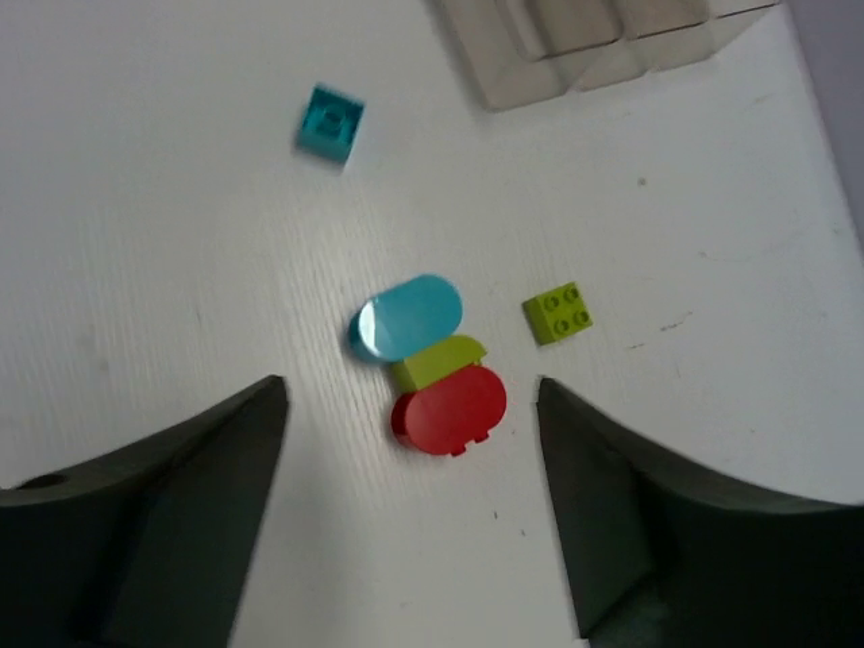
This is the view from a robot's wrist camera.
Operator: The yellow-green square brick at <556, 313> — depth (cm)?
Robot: 33.9 centimeters
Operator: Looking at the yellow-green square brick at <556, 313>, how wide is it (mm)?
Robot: 37 millimeters
